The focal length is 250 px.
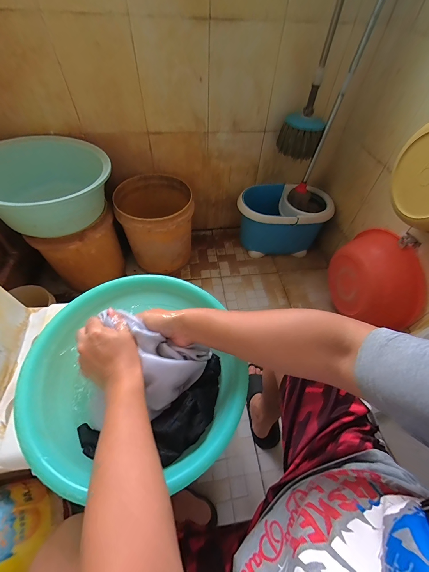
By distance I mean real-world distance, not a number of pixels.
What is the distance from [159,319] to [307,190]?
3.482 ft

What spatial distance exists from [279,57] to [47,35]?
2.566 ft

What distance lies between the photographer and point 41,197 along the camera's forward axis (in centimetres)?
89.2

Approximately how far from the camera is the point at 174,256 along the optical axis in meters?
1.143

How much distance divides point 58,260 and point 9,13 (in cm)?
73.3

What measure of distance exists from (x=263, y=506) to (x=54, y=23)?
1.340 metres

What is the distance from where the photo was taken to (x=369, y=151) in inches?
37.93

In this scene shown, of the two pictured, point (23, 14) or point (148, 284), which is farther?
point (23, 14)

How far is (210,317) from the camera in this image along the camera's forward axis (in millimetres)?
390

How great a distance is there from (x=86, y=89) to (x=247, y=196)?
2.552 feet

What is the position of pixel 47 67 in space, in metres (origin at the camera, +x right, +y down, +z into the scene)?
(-0.560, -0.732, 0.825)

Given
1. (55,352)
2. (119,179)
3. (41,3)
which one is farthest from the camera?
(119,179)

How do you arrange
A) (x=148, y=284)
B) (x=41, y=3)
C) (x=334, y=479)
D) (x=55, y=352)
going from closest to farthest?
(x=334, y=479) < (x=55, y=352) < (x=148, y=284) < (x=41, y=3)

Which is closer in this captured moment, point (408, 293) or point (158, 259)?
point (408, 293)

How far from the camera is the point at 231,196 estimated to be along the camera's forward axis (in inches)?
52.24

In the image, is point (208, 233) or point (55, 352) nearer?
point (55, 352)

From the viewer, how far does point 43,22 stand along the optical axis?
0.743m

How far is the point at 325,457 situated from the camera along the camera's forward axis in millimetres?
423

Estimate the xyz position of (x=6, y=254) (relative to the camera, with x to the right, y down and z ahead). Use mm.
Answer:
(-811, -121, 962)

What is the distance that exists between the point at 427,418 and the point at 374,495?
0.176 meters

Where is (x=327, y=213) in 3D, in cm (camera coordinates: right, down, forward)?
(53.7, -34.5, 116.7)

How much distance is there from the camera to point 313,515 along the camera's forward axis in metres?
0.315

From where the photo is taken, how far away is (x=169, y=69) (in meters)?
0.880
